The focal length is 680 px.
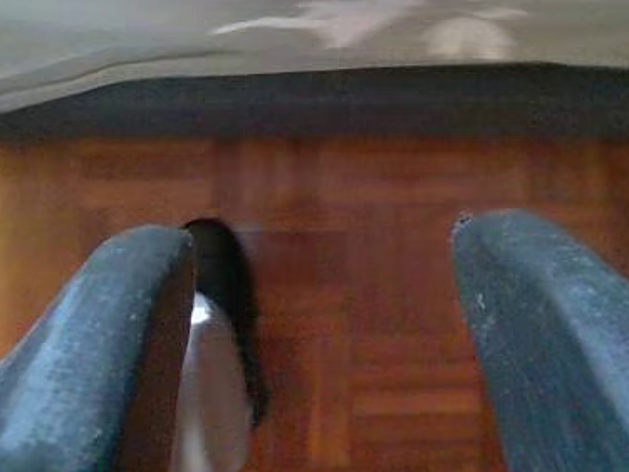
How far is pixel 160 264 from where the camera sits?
81 mm

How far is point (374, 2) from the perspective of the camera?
33.0 centimetres

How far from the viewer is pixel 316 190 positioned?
68.3 centimetres

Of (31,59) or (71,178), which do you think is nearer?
(31,59)

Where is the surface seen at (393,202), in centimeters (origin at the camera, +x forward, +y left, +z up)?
(68.5, -7.9, 3.4)

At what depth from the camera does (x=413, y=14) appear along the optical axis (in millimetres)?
345

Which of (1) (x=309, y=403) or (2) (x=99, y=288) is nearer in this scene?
(2) (x=99, y=288)

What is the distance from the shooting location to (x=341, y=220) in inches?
26.95

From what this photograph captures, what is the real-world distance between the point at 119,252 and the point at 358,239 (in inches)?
23.93

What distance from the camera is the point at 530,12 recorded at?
13.62 inches

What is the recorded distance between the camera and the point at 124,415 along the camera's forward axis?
2.44 inches

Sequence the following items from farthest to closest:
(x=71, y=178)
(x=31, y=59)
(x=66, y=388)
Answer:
1. (x=71, y=178)
2. (x=31, y=59)
3. (x=66, y=388)

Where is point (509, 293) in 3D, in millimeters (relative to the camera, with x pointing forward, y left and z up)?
(83, -24, -7)

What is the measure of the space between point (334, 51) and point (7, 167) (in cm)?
43.4

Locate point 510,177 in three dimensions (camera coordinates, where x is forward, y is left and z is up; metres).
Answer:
(0.687, -0.200, 0.060)

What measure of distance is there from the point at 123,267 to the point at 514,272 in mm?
46

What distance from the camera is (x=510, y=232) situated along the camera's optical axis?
8.7cm

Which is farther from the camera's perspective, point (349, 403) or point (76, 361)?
point (349, 403)

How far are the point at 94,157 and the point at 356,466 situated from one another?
0.412 m

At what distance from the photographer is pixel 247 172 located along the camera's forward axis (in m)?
0.680

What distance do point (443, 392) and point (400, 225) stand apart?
175 mm

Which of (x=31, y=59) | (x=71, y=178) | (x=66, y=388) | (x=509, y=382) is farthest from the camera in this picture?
(x=71, y=178)

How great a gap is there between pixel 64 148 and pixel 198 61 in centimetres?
34.1
